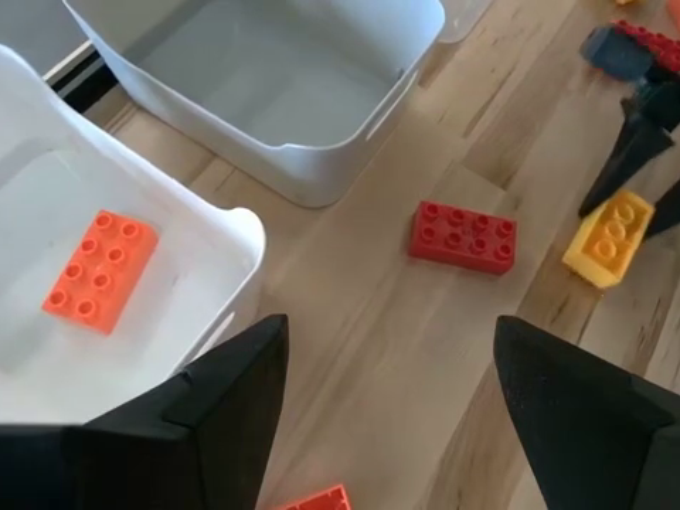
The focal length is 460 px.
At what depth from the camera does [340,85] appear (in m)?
0.333

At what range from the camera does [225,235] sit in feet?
0.847

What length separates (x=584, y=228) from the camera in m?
0.287

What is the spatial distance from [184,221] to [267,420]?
0.218 meters

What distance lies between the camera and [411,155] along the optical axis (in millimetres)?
322

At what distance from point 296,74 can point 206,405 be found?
31.0cm

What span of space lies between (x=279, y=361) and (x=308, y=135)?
0.246 m

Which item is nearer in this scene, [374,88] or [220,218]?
[220,218]

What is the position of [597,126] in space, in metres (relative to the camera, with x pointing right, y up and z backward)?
(0.196, 0.098, -0.342)

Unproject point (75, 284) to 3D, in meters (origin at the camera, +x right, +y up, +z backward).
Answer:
(-0.140, -0.016, -0.248)

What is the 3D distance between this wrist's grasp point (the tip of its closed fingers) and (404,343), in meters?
0.170

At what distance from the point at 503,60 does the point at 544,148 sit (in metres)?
0.084

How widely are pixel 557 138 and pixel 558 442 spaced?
309mm

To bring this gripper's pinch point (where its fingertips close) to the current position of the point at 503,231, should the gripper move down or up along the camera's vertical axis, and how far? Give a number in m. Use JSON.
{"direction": "up", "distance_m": 0.035}

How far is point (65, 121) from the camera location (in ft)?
0.883

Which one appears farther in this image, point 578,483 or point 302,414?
point 302,414

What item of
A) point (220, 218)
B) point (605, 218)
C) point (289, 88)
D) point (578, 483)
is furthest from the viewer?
point (289, 88)

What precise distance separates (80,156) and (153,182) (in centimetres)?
8.1

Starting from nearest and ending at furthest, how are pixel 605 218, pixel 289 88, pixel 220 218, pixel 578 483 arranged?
1. pixel 578 483
2. pixel 220 218
3. pixel 605 218
4. pixel 289 88

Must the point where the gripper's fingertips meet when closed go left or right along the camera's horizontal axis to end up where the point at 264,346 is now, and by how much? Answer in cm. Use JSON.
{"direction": "left", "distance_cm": 2.8}

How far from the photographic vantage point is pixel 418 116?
1.097 feet

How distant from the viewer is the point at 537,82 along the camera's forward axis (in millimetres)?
353

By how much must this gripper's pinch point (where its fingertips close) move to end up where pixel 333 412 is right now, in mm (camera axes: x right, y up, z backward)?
(-18, -69, -148)

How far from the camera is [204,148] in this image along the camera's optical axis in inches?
12.34

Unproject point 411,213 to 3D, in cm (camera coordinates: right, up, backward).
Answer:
(4.8, 2.8, -30.5)

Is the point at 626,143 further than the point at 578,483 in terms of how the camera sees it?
Yes

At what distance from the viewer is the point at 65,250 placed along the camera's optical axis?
27.8 centimetres
